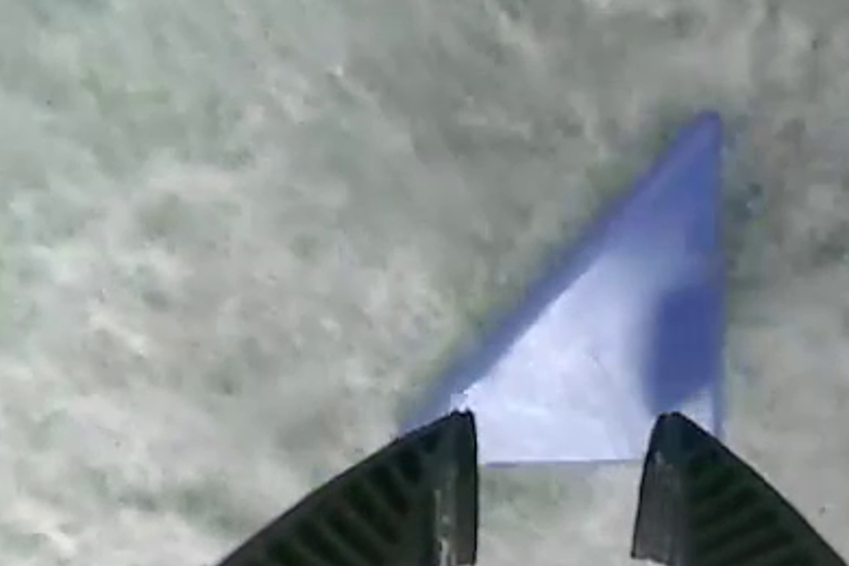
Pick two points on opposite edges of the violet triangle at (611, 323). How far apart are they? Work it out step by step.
True span ≈ 3.3 cm
Opposite edges: (553, 266), (717, 428)
Span in pixels = √((717 - 553)² + (428 - 266)²) = 231 px
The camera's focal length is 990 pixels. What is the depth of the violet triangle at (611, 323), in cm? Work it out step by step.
Depth = focal length · true span / span in pixels = 990 · 3.3 / 231 = 14.1 cm
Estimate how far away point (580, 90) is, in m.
0.127
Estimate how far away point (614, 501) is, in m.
0.148
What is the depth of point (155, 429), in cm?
15.5
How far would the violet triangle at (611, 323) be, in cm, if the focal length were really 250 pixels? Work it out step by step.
Depth = focal length · true span / span in pixels = 250 · 3.3 / 231 = 3.6 cm
